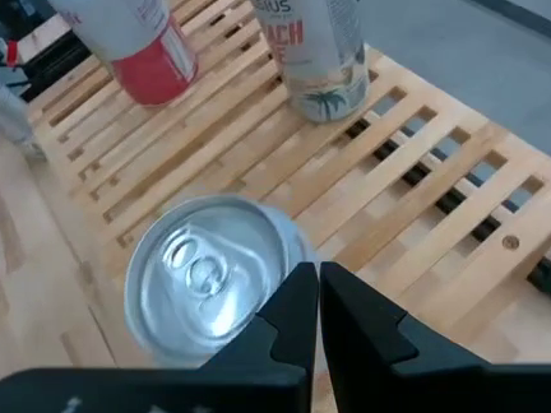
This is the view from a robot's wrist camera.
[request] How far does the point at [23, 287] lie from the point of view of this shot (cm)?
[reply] 52.1 centimeters
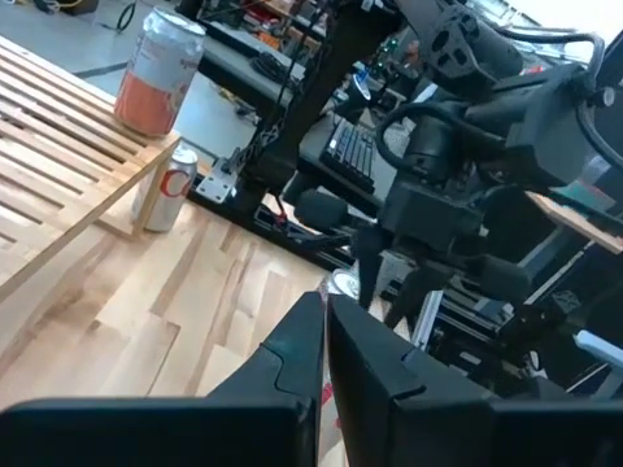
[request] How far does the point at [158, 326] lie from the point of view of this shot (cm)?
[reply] 47.4 centimeters
